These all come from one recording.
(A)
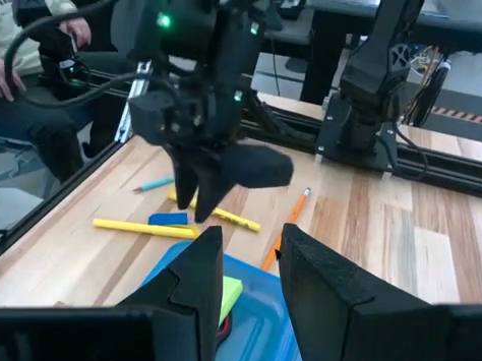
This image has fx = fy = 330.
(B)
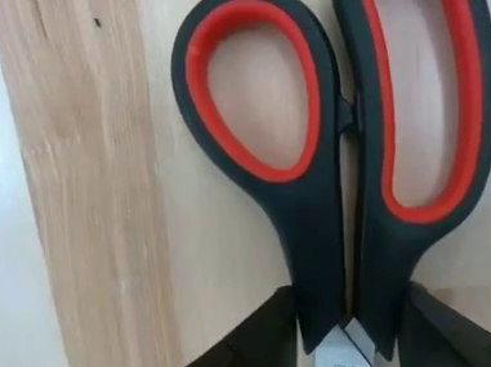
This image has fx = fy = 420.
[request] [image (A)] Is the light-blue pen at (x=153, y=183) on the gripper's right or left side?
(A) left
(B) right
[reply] A
